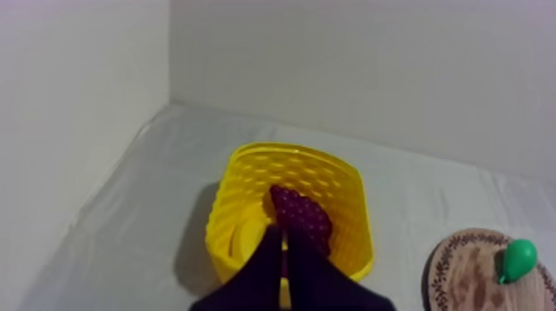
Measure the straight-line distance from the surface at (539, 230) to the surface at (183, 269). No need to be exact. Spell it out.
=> Seventy-five centimetres
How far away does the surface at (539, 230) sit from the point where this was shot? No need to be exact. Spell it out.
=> Fifty-four centimetres
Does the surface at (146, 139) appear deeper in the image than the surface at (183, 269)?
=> Yes
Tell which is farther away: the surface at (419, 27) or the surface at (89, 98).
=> The surface at (419, 27)
